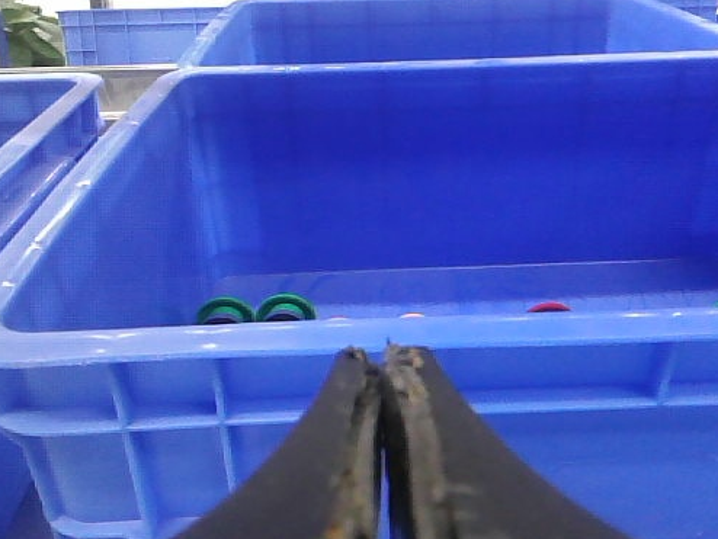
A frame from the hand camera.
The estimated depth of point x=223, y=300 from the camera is 45.6 cm.
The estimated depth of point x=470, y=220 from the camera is 53.2 cm.
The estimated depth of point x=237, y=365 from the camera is 21.1 cm.
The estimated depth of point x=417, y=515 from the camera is 7.7 cm.
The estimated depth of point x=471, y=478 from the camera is 7.8 cm.
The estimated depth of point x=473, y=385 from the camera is 21.8 cm.
